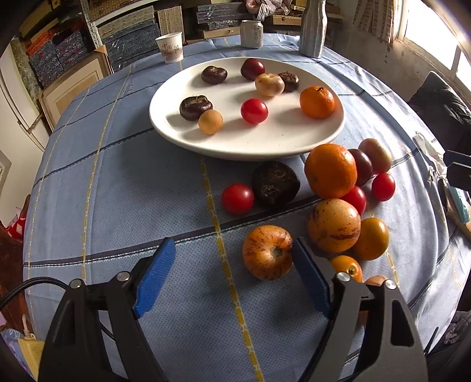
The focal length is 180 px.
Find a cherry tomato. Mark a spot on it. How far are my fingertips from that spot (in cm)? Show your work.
Where the fingertips would meet: pixel (232, 241), depth ≈ 13.1 cm
Cherry tomato: pixel (238, 197), depth ≈ 14.4 cm
Ahead = object depth − fingertip depth = 14.4 − 13.1 = 1.3 cm
Right of the fingertips ≈ 0.4 cm
Down from the fingertips ≈ -3.2 cm
Total distance = √(ahead² + right² + down²) = √(1.3² + 0.4² + (-3.2)²) = 3.5 cm
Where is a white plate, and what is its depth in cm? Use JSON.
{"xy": [288, 133], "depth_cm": 19.3}
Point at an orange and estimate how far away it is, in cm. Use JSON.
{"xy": [329, 166], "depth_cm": 11.9}
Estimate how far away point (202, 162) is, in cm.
19.0
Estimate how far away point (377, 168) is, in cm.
14.7
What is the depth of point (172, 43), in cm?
31.8
